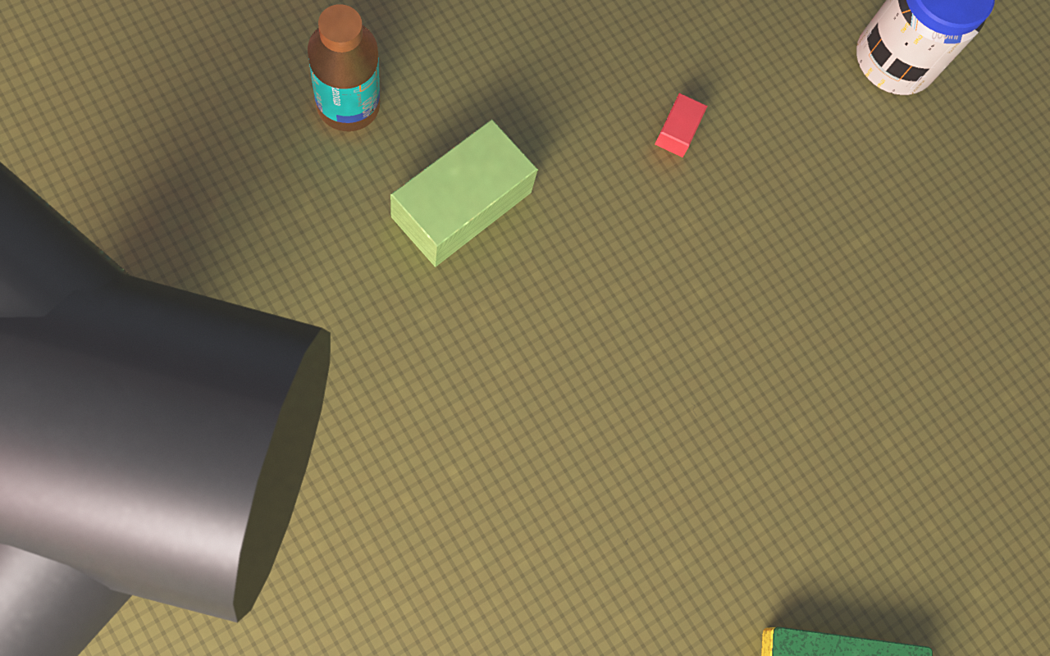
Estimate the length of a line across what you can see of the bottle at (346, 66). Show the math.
Physical size ≈ 4.9 cm
Edges: (310, 69), (378, 65)
Size in pixels = √((378 − 310)² + (69 − 65)²) = 68 px
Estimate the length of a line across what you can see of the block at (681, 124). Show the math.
Physical size ≈ 4.5 cm
Edges: (669, 150), (693, 99)
Size in pixels = √((693 − 669)² + (150 − 99)²) = 56 px
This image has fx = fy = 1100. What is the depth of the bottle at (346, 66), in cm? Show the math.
Distance = focal length × physical size ÷ size in pixels = 1100 × 4.9 ÷ 68 = 79.3 cm
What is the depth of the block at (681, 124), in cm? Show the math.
Distance = focal length × physical size ÷ size in pixels = 1100 × 4.5 ÷ 56 = 88.4 cm
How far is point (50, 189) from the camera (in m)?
0.83
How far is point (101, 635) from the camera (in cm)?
74.3
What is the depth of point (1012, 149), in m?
0.93
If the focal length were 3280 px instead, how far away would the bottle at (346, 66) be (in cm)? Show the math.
Distance = focal length × physical size ÷ size in pixels = 3280 × 4.9 ÷ 68 = 236.4 cm
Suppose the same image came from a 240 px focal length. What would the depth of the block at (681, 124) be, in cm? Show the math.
Distance = focal length × physical size ÷ size in pixels = 240 × 4.5 ÷ 56 = 19.3 cm
